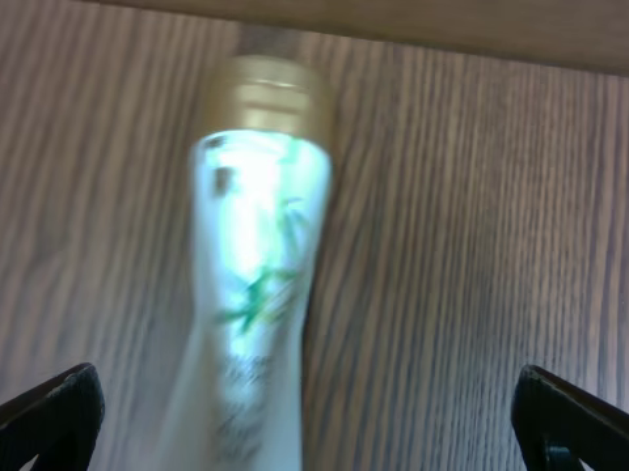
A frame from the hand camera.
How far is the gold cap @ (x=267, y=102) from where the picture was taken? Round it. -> 13 cm
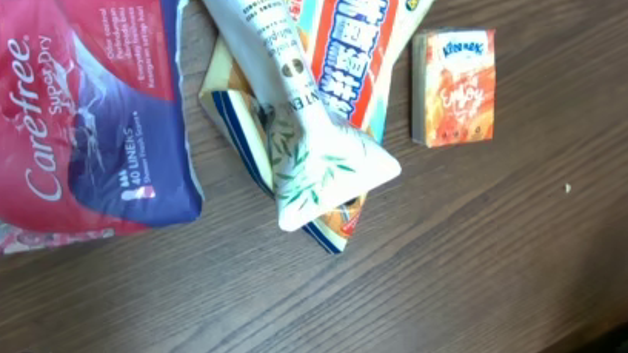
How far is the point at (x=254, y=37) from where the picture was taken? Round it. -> 25 cm
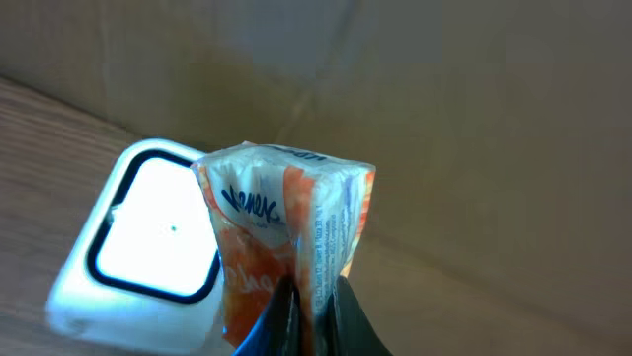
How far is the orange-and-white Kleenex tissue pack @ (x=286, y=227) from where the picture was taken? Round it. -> 9 cm
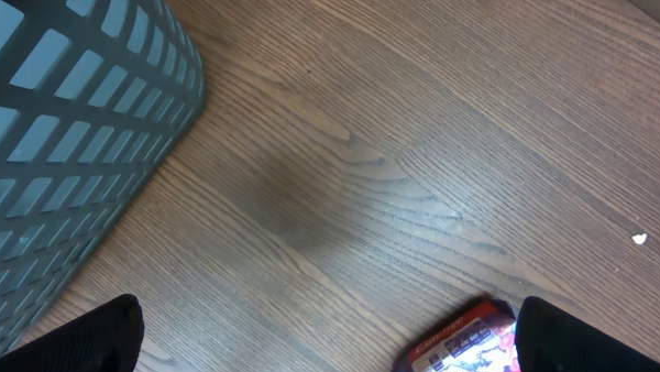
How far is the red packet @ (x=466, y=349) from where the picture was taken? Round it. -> 29 cm
